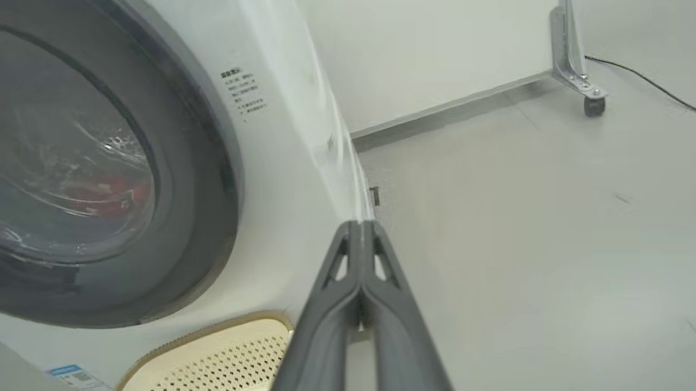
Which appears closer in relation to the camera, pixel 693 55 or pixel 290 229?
pixel 290 229

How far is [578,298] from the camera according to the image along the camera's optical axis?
0.517 m

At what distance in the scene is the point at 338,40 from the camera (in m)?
0.881

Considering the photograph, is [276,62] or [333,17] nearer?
[276,62]

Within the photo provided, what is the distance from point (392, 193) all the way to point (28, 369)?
2.922 ft

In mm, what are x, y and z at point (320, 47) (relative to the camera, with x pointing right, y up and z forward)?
(-66, 350, 887)

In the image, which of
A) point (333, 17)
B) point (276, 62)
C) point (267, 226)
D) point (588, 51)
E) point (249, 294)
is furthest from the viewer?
point (588, 51)

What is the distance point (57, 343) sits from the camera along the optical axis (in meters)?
0.535

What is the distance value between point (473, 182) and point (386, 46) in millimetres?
381

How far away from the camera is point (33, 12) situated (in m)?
0.279

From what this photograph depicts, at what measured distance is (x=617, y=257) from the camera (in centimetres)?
54.8

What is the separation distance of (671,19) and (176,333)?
1.495 meters

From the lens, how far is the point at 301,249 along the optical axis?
45.8 centimetres

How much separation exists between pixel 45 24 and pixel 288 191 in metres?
0.249

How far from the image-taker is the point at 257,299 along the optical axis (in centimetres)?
50.4

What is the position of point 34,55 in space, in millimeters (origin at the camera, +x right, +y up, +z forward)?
(-288, 129, 336)

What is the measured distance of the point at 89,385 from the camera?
0.599 m

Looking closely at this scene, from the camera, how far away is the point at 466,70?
3.074ft

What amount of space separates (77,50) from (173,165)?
0.119 m

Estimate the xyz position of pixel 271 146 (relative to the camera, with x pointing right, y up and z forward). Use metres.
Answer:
(-0.076, 0.049, 0.378)

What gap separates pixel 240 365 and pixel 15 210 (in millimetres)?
358

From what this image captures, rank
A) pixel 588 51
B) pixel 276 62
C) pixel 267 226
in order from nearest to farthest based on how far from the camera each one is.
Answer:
pixel 276 62, pixel 267 226, pixel 588 51

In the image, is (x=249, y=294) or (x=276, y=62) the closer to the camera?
(x=276, y=62)
